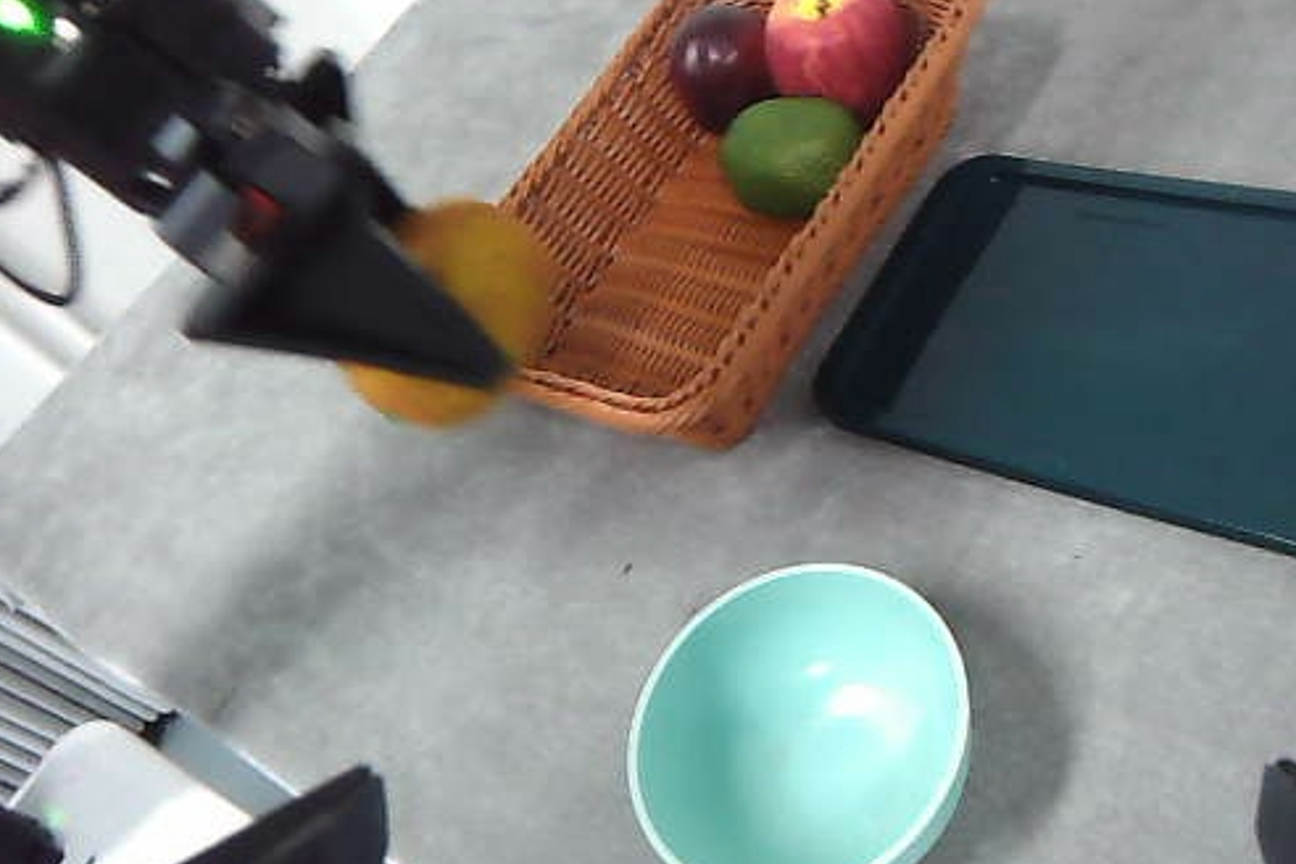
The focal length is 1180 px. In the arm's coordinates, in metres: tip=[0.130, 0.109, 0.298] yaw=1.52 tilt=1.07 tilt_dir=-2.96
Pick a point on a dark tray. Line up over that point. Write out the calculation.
Dark tray: pixel (1197, 351)
Where the gripper would land: below the image
Gap right in the image ≈ 0.055 m
Gap up in the image ≈ 0.291 m
Image right, in the arm's axes = (cos(yaw), sin(yaw)) = (cos(1.52), sin(1.52)) = (0.051, 0.999)
Image up, in the arm's axes = (-sin(yaw), cos(yaw)) = (-0.999, 0.051)
Move = gap right × image right + gap up × image up = 0.055 × (0.051, 0.999) + 0.291 × (-0.999, 0.051) = (-0.288, 0.070) m
Target = tip + move = (0.130, 0.109) + (-0.288, 0.070) = (-0.158, 0.179) m
Distance to move = √((-0.288)² + 0.070²) = 0.296 m
Lined up already (within 0.02 m)? 0.296 ≥ 0.02, so no
